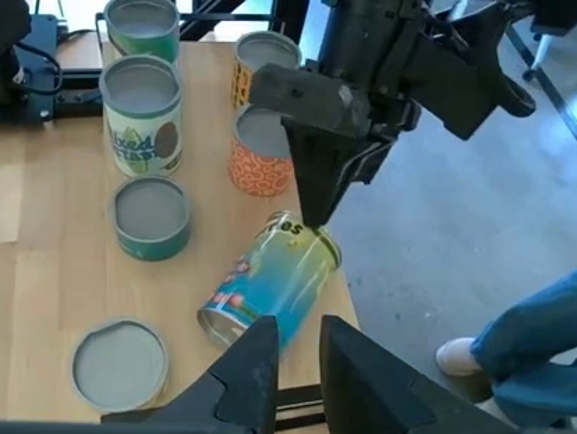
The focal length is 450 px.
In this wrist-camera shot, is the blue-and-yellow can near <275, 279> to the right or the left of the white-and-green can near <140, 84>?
right
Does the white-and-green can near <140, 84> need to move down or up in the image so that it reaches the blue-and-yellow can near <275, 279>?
down
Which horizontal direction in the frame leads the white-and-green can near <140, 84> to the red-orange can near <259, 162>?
right
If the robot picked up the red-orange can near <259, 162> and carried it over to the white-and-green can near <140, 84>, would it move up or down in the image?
up
